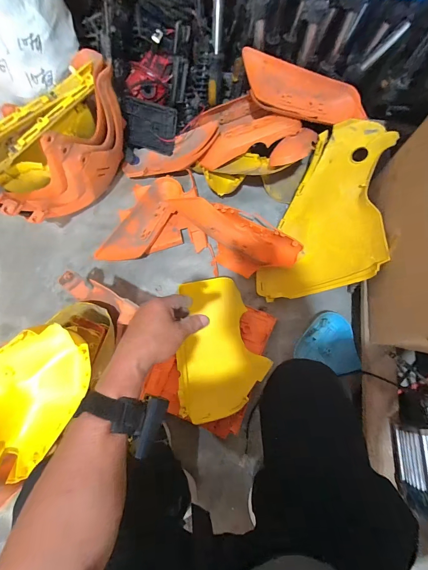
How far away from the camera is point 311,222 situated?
2.589 ft

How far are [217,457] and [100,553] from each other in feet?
1.714

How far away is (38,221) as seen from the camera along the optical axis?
73.0 centimetres

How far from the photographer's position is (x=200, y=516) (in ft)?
1.383

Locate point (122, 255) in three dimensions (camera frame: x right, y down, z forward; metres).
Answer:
(-0.259, -0.082, 0.794)

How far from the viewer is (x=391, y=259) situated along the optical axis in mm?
610

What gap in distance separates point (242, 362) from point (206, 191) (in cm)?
56.5

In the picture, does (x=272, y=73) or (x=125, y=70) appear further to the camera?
(x=125, y=70)

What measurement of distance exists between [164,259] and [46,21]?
63.1cm

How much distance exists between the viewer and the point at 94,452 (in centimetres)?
27.8

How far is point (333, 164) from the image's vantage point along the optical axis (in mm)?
765

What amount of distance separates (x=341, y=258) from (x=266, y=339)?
287 millimetres

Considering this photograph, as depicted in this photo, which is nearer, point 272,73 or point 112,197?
point 272,73

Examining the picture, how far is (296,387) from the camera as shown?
1.708 ft

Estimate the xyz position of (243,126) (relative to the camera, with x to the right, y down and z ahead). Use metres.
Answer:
(0.084, -0.453, 0.801)

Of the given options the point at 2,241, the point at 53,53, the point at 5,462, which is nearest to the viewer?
the point at 5,462

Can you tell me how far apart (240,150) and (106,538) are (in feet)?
2.743

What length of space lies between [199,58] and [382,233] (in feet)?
2.542

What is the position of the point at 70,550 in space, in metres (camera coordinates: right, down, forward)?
(-0.121, 0.223, 0.236)

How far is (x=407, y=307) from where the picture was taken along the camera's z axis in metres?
0.572

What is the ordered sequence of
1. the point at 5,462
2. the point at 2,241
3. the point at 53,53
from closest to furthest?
the point at 5,462 → the point at 53,53 → the point at 2,241

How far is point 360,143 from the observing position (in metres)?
0.730

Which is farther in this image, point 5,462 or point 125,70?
point 125,70
